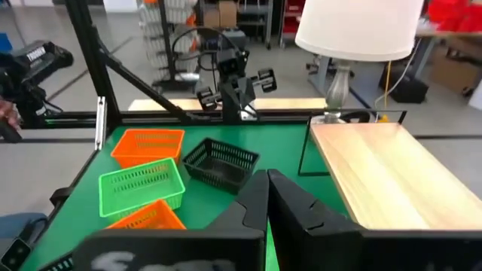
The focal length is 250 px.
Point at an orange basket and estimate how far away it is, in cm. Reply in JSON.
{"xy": [146, 145], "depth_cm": 65.2}
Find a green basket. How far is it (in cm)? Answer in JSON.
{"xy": [139, 184], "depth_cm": 54.1}
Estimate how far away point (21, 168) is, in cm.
181.3
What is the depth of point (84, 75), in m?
3.358
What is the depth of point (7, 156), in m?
1.927
